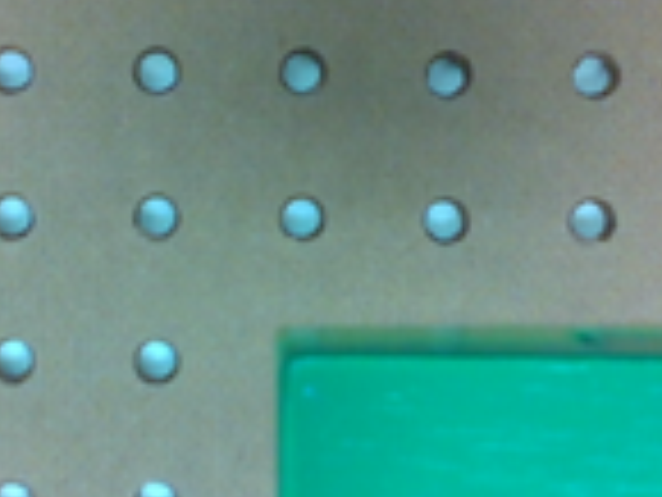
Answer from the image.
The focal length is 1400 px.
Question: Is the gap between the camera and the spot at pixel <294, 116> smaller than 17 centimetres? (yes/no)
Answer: No.

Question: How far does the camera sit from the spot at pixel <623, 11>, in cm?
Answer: The spot at pixel <623, 11> sits about 23.9 centimetres away.

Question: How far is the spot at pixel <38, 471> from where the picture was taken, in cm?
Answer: Depth: 23.5 centimetres.

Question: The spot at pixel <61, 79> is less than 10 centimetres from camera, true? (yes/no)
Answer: No.

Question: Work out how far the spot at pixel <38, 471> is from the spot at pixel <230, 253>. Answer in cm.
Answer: Around 5.0 centimetres.

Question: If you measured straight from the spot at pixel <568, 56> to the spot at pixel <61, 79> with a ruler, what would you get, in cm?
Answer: Roughly 8.5 centimetres.

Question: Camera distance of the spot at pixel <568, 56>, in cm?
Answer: Approximately 23.9 centimetres.

